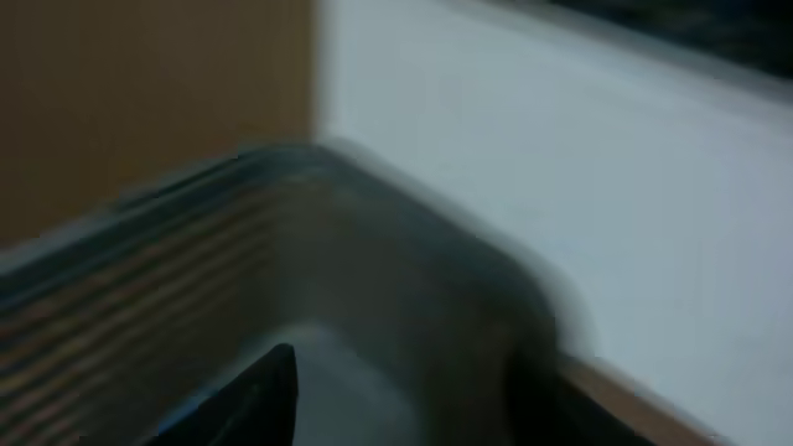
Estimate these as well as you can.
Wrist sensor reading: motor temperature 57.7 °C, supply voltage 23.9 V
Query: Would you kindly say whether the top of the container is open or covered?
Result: The top of the container is open.
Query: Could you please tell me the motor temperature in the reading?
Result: 57.7 °C
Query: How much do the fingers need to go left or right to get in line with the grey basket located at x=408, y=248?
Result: 0.8 cm right
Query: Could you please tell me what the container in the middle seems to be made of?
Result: It seems to be made of grey plastic, though the photo is blurry.
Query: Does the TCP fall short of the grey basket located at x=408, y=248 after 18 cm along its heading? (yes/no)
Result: yes
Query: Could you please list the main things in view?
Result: A grey bin, a white panel, a brown surface and dark gripper fingers
